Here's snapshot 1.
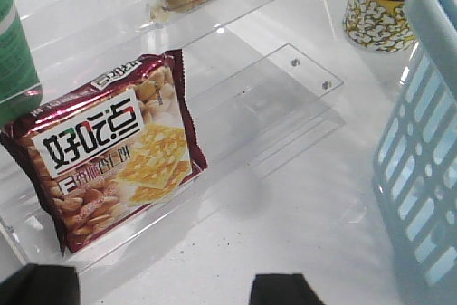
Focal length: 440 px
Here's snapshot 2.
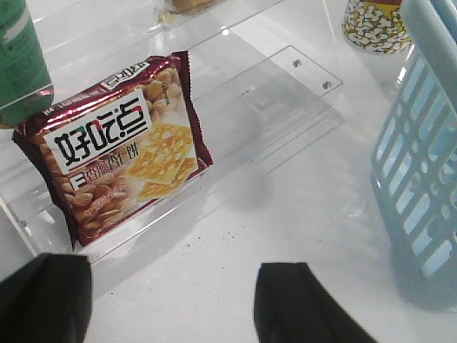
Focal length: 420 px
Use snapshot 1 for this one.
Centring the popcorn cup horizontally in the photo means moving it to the left.
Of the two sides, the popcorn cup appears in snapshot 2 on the right.
